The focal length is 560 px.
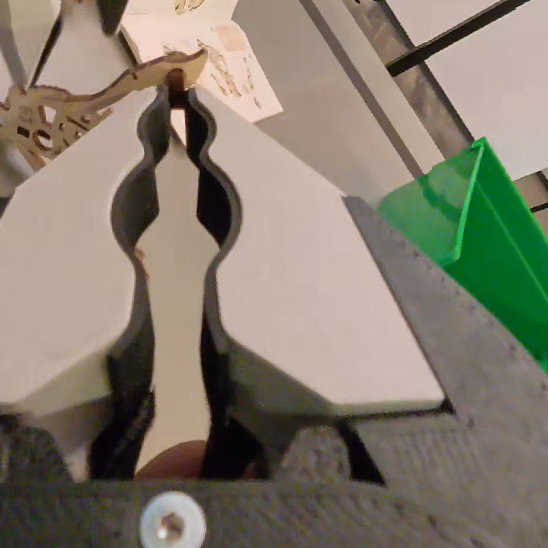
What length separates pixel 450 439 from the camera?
71mm

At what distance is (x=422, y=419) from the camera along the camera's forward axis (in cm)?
7.2

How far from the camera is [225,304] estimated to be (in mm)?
79

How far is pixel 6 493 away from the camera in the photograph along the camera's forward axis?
0.178 feet

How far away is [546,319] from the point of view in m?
0.57

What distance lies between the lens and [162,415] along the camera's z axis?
0.24m

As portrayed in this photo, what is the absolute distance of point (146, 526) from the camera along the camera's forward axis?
0.06m

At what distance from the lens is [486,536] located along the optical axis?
6.0cm

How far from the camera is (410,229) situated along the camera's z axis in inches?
15.62

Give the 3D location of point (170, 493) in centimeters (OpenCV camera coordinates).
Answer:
(-1.0, 2.0, 5.7)
